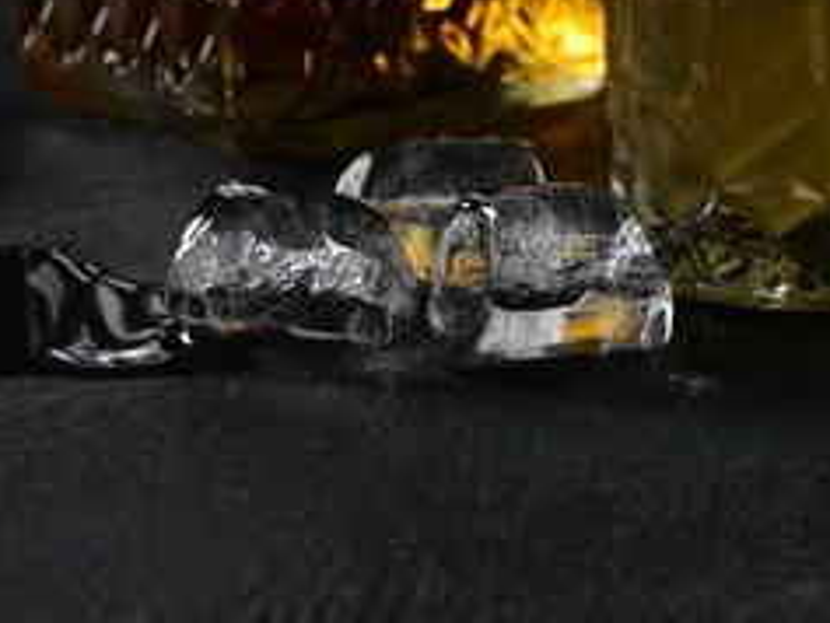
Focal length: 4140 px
Measured along its longest side, the ice cube on table located at (x=292, y=267) is about 3.9 centimetres.
The depth at the ice cube on table located at (x=292, y=267) is 66.6 centimetres.
